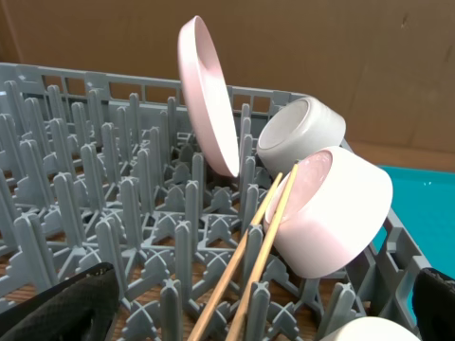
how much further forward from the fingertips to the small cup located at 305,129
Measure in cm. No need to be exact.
About 25cm.

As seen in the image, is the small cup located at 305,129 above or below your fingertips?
Above.

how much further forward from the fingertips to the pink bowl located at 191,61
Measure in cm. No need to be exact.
About 22cm.

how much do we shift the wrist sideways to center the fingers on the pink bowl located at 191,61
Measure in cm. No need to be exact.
7cm to the left.

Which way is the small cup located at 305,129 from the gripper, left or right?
Right.

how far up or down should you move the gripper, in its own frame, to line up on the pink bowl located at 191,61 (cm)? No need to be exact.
4cm up.

